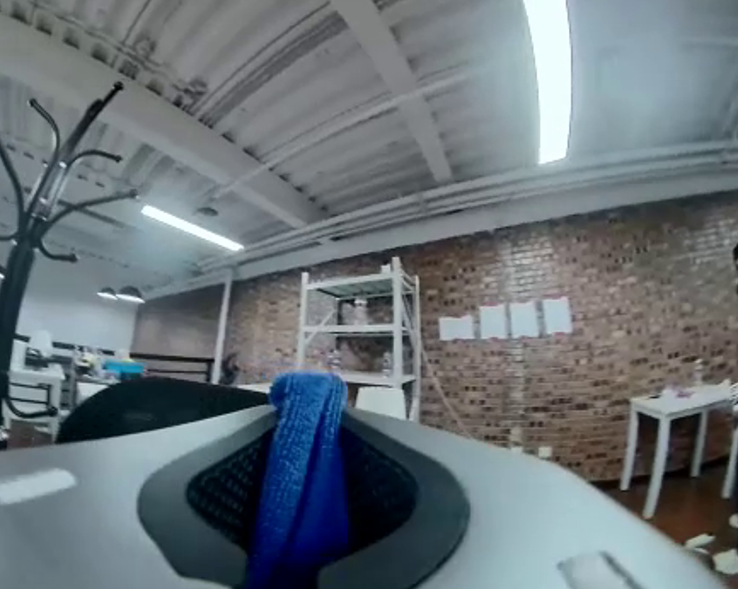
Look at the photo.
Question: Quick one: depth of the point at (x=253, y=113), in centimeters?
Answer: 168.9 cm

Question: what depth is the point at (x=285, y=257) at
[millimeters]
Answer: 3757 mm

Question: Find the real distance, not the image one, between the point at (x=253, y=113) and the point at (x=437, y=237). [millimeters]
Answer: 2168 mm

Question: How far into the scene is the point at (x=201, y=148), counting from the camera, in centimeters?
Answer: 166.3 cm

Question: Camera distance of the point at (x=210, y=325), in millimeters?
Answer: 4035 mm

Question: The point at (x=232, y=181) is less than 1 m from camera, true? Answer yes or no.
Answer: no

